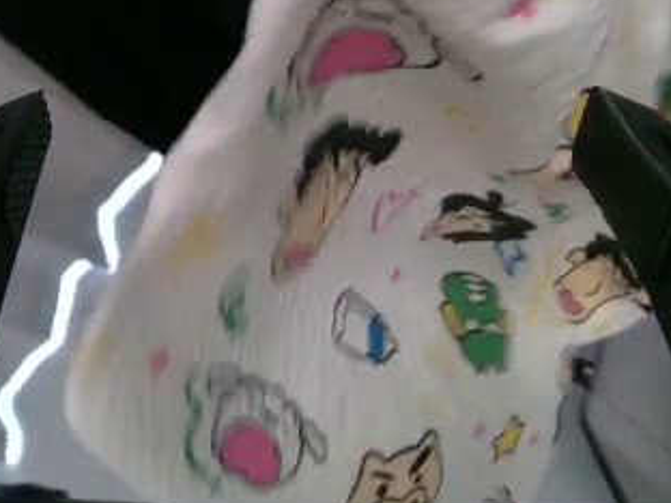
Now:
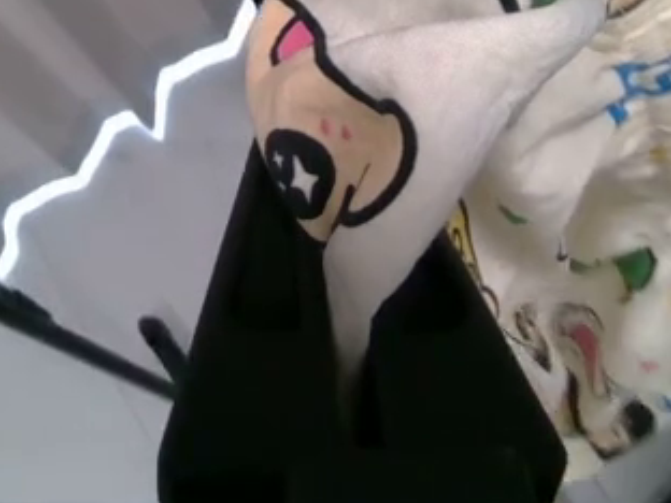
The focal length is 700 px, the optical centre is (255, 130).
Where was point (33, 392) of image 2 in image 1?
out of view
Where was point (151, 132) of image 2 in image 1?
[115, 272]
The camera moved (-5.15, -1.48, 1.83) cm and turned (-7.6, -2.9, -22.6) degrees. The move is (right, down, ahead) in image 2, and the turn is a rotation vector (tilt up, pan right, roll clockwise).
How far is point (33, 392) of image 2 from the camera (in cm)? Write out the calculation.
Same point in image 1: out of view, so can't triangulate
Depth by eye ≈ 114.2 cm
